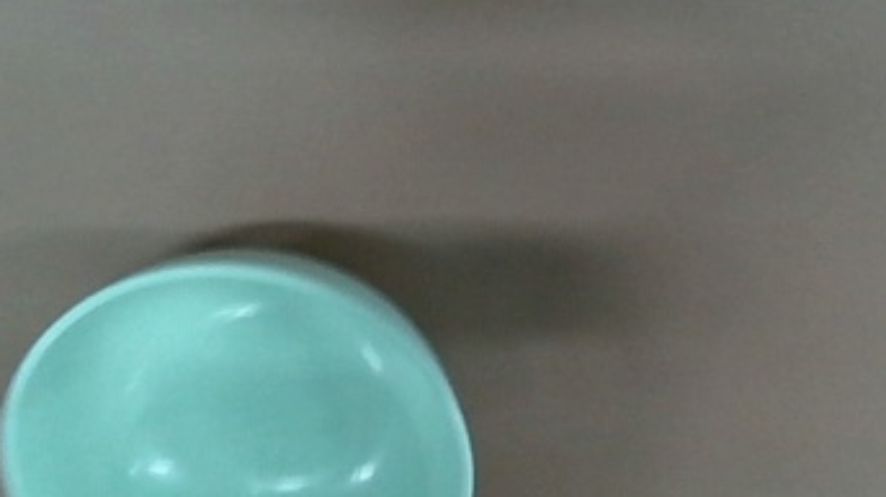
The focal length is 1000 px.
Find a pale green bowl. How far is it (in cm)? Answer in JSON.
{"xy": [238, 446], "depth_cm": 33.6}
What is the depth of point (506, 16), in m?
0.290
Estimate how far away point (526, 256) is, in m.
0.320
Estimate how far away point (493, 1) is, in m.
0.288
